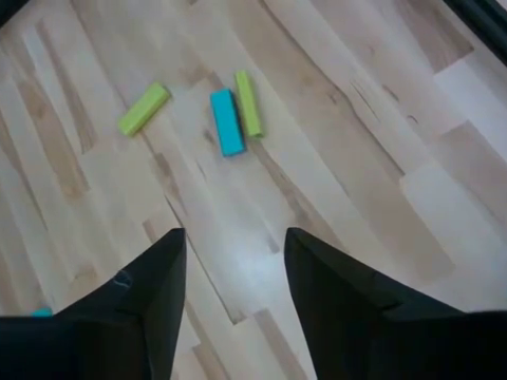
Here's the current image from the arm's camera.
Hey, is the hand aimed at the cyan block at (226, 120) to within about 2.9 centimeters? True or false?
true
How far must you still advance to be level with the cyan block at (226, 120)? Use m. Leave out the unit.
0.295
